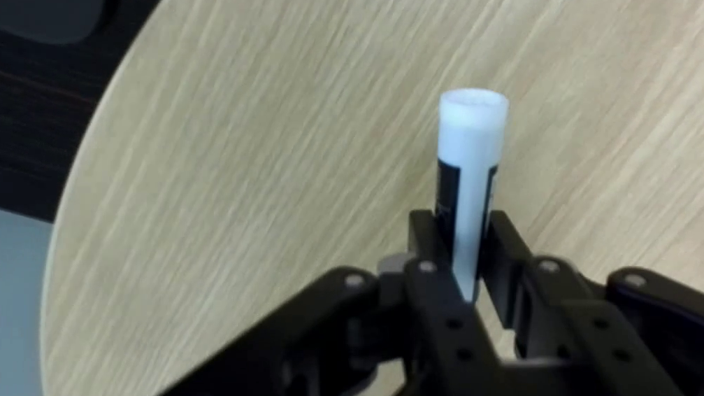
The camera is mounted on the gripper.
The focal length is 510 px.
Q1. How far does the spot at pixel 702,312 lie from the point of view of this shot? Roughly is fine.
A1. 11cm

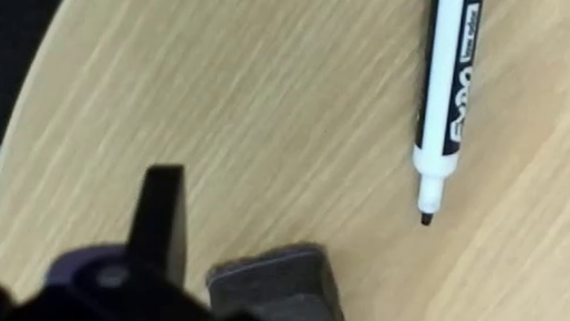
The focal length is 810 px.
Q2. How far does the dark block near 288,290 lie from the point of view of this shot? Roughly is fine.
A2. 32cm

